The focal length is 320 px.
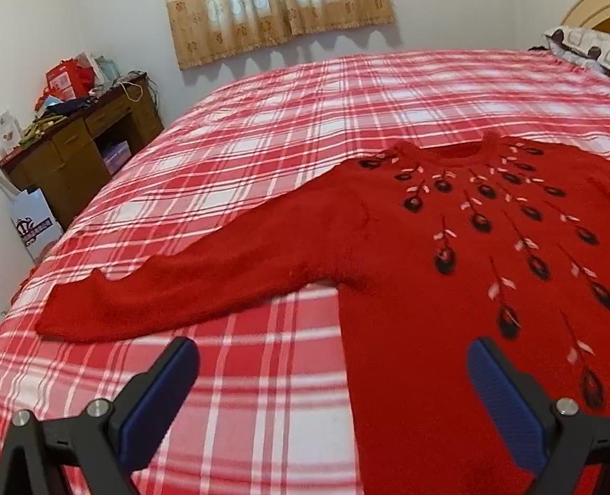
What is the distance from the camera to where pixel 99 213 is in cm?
50.3

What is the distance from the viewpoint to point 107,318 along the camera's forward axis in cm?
28.5

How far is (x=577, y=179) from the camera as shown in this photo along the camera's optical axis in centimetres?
27.8

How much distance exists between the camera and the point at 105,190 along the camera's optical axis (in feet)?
1.963

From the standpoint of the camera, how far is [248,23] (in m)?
1.670

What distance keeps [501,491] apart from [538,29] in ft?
7.591

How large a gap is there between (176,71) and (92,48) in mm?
843

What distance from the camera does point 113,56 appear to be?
1828mm

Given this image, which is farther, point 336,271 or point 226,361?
point 336,271

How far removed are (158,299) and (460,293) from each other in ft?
0.896

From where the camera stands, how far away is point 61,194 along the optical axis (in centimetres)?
135.0

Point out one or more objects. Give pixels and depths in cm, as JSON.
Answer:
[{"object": "red knit sweater", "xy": [445, 288], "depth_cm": 22.8}, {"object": "cluttered wooden desk", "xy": [78, 141], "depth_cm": 135.0}]

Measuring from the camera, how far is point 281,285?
0.905 ft

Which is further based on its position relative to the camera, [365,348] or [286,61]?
[286,61]

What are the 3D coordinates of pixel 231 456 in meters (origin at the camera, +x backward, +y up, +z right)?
(-0.178, -0.139, -0.052)

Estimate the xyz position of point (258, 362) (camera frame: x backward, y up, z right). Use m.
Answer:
(-0.229, -0.086, -0.036)

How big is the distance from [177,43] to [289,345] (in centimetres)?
229.9
